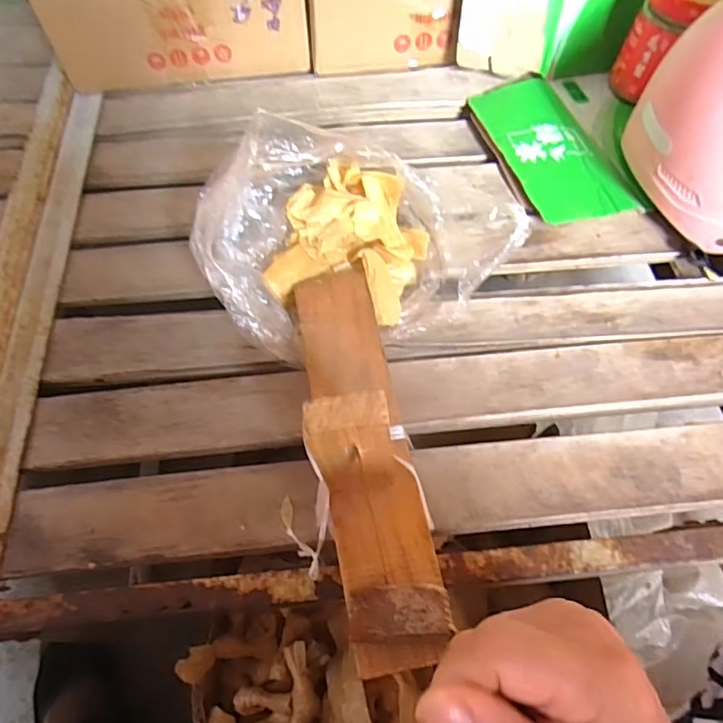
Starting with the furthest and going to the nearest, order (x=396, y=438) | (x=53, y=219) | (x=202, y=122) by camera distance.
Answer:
(x=202, y=122) → (x=53, y=219) → (x=396, y=438)

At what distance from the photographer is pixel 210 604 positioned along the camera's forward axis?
33.7 centimetres

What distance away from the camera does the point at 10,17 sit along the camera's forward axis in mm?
675

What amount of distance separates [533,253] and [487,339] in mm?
106

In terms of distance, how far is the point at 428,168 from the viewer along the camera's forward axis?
520mm

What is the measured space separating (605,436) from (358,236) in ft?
0.81

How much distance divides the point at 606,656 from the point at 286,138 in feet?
1.29

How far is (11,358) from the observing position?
0.43 meters

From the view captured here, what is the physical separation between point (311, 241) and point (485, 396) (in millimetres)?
191

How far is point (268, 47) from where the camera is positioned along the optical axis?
1.908 ft

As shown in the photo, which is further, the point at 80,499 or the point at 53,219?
the point at 53,219

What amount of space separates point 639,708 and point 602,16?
63.6 centimetres

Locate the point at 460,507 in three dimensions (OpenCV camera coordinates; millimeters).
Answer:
(68, 99, 356)

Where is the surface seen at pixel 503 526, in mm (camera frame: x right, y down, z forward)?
(96, 111, 352)

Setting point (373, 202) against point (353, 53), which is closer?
point (373, 202)

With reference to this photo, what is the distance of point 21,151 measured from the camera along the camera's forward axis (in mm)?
554

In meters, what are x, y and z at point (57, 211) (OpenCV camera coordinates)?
(-0.292, -0.144, 0.509)

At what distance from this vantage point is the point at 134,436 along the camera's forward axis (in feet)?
1.27

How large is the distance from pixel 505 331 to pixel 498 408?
7.4cm

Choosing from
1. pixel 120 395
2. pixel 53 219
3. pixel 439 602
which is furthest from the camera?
pixel 53 219

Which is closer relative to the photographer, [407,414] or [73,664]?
[407,414]

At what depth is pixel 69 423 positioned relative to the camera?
39.9 cm

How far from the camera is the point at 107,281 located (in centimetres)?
46.9
